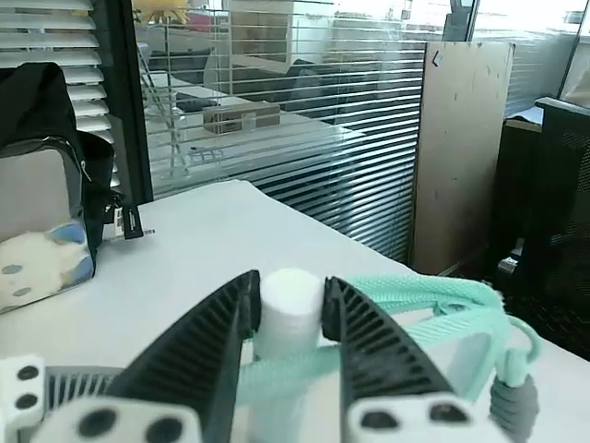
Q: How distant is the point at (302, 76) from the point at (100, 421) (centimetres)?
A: A string stretched from the point at (100, 421) to the point at (302, 76) would measure 84.6cm.
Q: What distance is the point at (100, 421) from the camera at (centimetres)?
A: Measured from the camera, the point at (100, 421) is 7.3cm away.
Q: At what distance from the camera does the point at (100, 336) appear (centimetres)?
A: The scene depth at the point at (100, 336) is 39.7cm.
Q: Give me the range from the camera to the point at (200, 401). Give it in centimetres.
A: Seen from the camera, the point at (200, 401) lies at a depth of 8.3cm.
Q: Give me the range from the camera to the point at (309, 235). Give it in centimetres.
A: The camera's distance to the point at (309, 235) comes out to 59.8cm.
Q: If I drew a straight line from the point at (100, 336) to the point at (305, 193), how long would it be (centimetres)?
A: The direct distance between the point at (100, 336) and the point at (305, 193) works out to 61.6cm.
